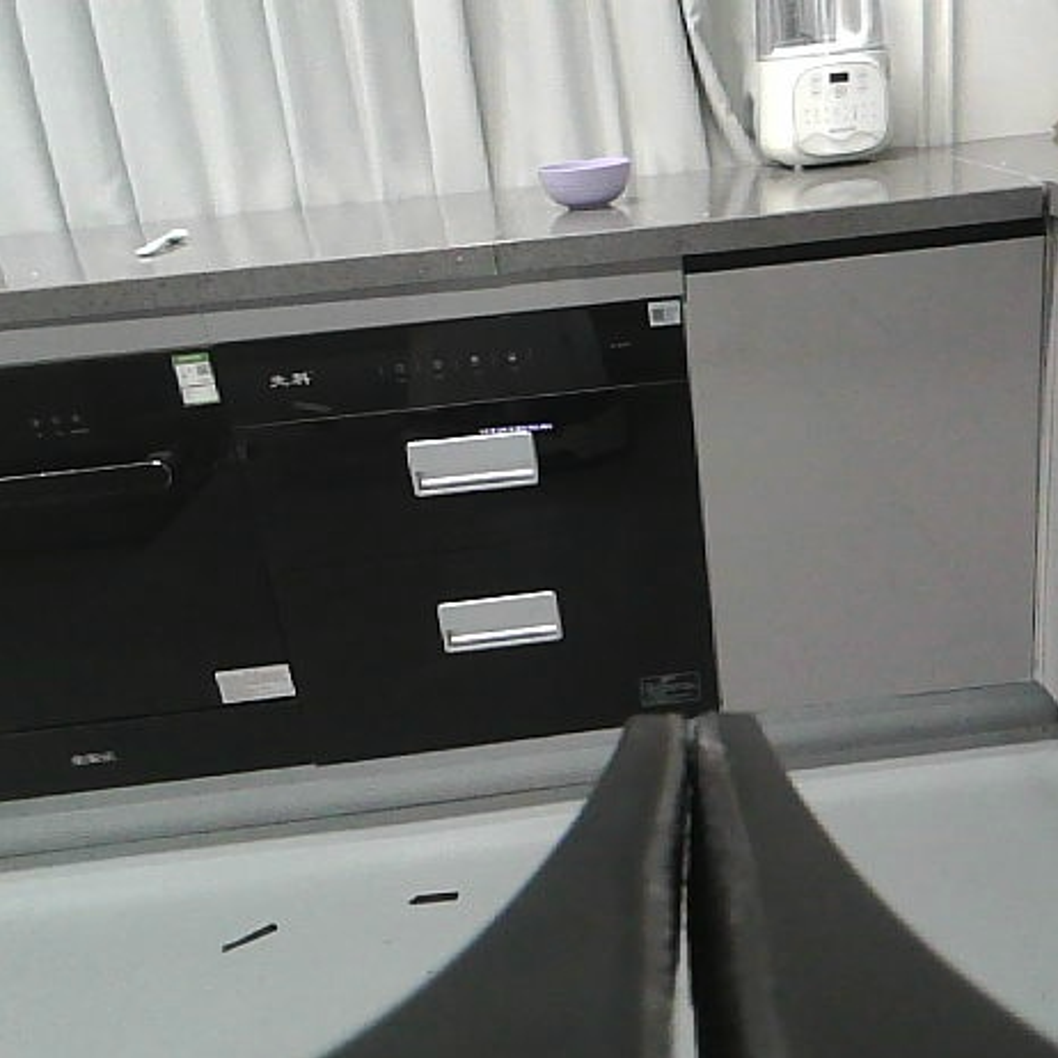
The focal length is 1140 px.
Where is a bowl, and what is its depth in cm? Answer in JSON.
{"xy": [585, 184], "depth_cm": 155.6}
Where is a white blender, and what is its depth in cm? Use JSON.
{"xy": [823, 56], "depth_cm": 173.9}
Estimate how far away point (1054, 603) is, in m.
1.566
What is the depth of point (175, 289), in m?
1.372
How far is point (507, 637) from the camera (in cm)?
156.1
